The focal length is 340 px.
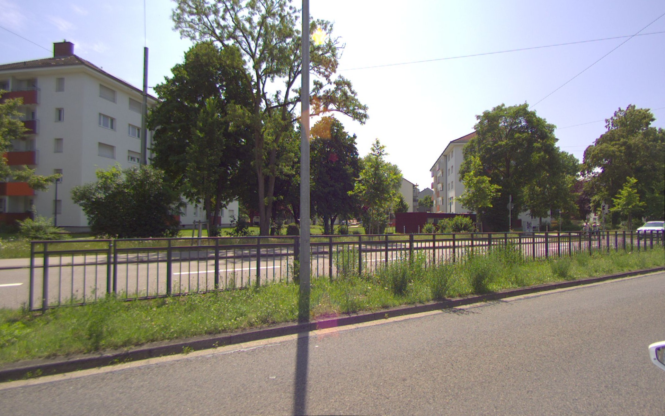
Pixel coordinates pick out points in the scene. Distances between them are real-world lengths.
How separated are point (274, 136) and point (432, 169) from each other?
61026mm

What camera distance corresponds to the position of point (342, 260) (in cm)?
705

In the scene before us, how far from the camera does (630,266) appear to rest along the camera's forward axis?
368 inches

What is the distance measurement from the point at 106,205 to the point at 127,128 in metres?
23.1

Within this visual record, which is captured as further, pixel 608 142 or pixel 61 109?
pixel 608 142

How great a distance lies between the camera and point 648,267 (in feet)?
31.6

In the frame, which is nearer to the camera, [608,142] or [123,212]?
[123,212]

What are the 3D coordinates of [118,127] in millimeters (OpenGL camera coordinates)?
(-21799, 8081, -34423)

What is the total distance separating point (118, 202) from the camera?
1708 cm

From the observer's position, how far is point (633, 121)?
164ft

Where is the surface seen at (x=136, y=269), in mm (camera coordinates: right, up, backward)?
(-5111, -1462, -8791)

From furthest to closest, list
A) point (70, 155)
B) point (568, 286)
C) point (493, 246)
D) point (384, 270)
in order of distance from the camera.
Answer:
point (70, 155), point (493, 246), point (568, 286), point (384, 270)

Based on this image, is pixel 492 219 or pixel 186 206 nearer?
pixel 492 219

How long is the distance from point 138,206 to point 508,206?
1289 inches

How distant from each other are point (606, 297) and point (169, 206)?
19.7m

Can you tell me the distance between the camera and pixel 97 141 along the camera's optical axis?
3211 cm

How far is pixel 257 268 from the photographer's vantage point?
9.09 meters

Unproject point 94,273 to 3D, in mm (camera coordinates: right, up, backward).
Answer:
(-5936, -1478, -8412)

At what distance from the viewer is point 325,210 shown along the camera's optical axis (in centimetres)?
2641

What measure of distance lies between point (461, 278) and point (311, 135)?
25516mm

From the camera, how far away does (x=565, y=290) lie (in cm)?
667

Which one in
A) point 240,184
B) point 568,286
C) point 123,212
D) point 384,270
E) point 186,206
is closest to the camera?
point 384,270

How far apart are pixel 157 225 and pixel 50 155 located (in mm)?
21047
